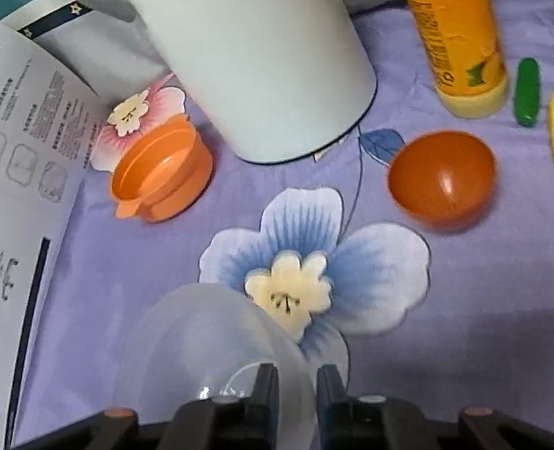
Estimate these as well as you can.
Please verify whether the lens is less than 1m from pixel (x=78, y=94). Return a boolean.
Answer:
True
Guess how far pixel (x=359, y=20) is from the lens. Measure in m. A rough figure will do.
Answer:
The depth is 0.44m.
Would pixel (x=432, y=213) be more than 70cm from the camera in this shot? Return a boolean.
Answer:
False
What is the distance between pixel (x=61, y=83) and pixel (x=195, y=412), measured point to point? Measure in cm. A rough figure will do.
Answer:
Close to 54cm.
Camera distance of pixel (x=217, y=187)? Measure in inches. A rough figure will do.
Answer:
The camera is 16in from pixel (x=217, y=187).
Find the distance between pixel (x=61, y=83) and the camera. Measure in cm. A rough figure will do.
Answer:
Maybe 53cm.
